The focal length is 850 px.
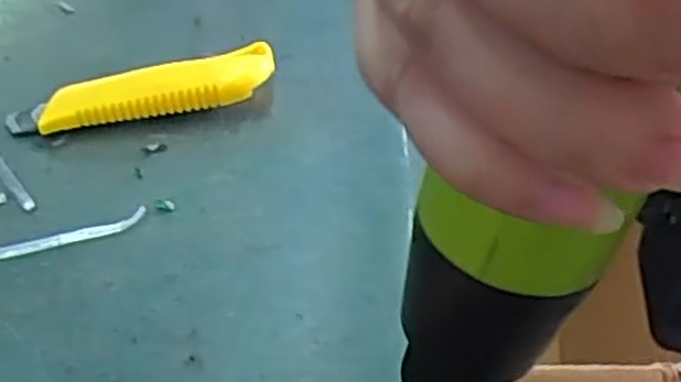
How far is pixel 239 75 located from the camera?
18.65 inches

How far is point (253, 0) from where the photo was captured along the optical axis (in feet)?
1.911

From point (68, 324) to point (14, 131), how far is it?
0.161 m

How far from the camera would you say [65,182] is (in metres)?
0.438

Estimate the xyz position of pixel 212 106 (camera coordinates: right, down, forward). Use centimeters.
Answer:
(-7.2, -4.7, 47.4)

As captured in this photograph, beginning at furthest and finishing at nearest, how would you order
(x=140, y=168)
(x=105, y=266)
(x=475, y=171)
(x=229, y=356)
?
1. (x=140, y=168)
2. (x=105, y=266)
3. (x=229, y=356)
4. (x=475, y=171)

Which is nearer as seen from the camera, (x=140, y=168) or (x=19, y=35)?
(x=140, y=168)

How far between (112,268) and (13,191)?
0.085 meters

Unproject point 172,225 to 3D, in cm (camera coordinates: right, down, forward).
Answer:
(-8.1, 1.6, 41.0)

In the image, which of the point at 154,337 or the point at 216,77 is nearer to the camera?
the point at 154,337

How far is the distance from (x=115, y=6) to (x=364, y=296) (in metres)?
0.341

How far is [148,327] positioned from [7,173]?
5.63 inches

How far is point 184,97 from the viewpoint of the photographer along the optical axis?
1.540ft

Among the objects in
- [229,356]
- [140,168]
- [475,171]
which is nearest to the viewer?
[475,171]

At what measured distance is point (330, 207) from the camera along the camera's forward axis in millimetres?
412

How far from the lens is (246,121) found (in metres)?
0.478

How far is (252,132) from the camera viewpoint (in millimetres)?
469

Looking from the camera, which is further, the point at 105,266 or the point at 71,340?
the point at 105,266

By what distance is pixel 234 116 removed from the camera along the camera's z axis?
479mm

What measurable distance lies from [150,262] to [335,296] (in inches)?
3.52

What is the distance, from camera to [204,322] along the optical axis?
36.0 cm

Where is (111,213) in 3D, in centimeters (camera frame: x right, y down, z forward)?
(-11.2, 1.1, 41.6)

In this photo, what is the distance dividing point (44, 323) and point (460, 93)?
0.936 ft
